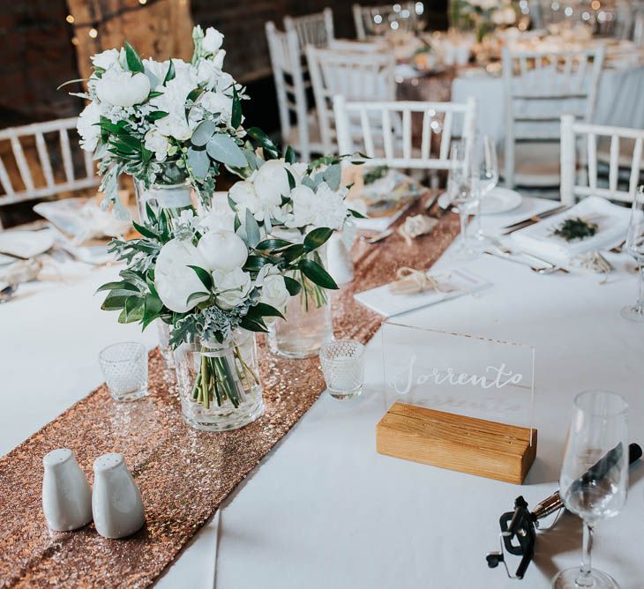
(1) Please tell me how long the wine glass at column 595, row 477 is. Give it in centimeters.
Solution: 17.3 centimeters
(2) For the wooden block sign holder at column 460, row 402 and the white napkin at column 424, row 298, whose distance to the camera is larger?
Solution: The white napkin
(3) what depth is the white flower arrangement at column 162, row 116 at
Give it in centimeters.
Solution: 127.9 centimeters
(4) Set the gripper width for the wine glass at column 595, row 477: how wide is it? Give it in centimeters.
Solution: 5.8 centimeters
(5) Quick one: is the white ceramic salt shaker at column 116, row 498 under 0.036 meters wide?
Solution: No
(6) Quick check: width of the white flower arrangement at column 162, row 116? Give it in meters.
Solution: 0.184 meters
